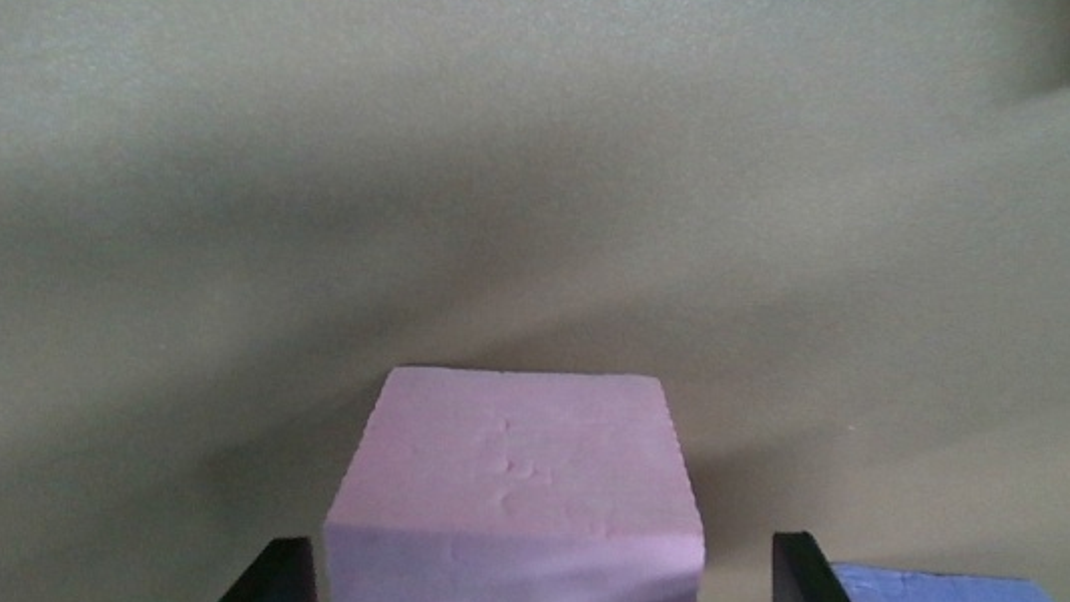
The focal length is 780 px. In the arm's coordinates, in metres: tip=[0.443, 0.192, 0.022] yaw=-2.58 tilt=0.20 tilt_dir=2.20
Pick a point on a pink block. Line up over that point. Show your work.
Pink block: at (514, 538)
Going straight down, the gripper lands at: (545, 544)
Gap right in the picture ~ -0.003 m
Gap up in the picture ~ 0.025 m
Picture right, in the arm's axes = (cos(yaw), sin(yaw)) = (cos(-2.58), sin(-2.58)) = (-0.846, -0.533)
Picture up, in the arm's axes = (-sin(yaw), cos(yaw)) = (0.533, -0.846)
Move = gap right * picture right + gap up * picture up = -0.003 * (-0.846, -0.533) + 0.025 * (0.533, -0.846) = (0.016, -0.020) m
Target = tip + move = (0.443, 0.192) + (0.016, -0.020) = (0.459, 0.172) m
Length of the move = sqrt(0.016**2 + (-0.020)**2) = 0.026 m
Lined up before moving (within 0.02 m)? 0.026 >= 0.02, so no
